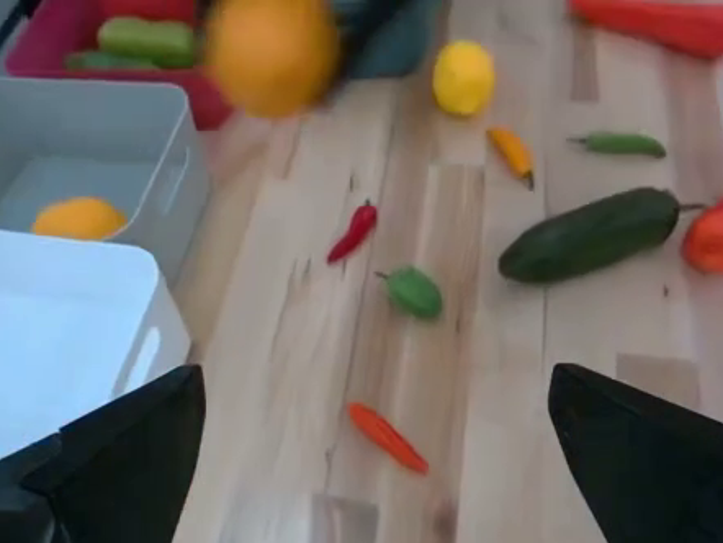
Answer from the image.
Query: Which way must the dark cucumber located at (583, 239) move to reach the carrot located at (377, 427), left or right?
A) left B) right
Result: A
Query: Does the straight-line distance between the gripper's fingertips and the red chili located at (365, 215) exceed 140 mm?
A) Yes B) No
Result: A
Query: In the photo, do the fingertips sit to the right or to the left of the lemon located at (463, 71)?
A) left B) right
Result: A
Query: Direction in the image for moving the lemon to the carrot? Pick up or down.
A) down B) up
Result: A
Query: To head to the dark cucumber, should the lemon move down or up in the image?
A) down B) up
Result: A
